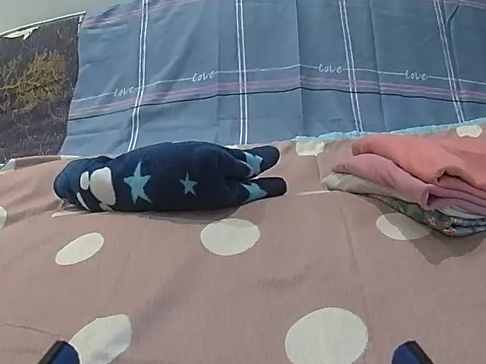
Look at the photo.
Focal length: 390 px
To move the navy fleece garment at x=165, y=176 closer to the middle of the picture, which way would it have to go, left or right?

Right.

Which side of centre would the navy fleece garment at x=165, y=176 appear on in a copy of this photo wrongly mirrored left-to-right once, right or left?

Right.

